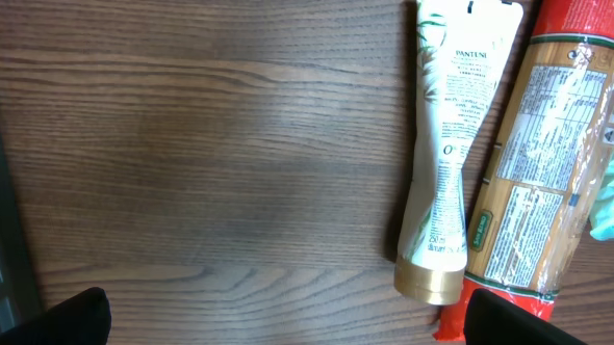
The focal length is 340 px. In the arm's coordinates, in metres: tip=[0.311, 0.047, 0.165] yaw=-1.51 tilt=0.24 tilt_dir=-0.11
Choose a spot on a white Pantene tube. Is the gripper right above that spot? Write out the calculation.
White Pantene tube: at (466, 29)
Where the gripper would land: (272, 183)
Error right in the image ≈ 0.127 m
Error up in the image ≈ 0.109 m
Image right, in the arm's axes = (cos(yaw), sin(yaw)) = (cos(-1.51), sin(-1.51)) = (0.061, -0.998)
Image up, in the arm's axes = (-sin(yaw), cos(yaw)) = (0.998, 0.061)
Move = error right × image right + error up × image up = 0.127 × (0.061, -0.998) + 0.109 × (0.998, 0.061) = (0.117, -0.120) m
Target = tip + move = (0.311, 0.047) + (0.117, -0.120) = (0.428, -0.073) m
Distance to move = √(0.117² + (-0.120)²) = 0.168 m
Lined up (within 0.02 m)? 0.168 ≥ 0.02, so no
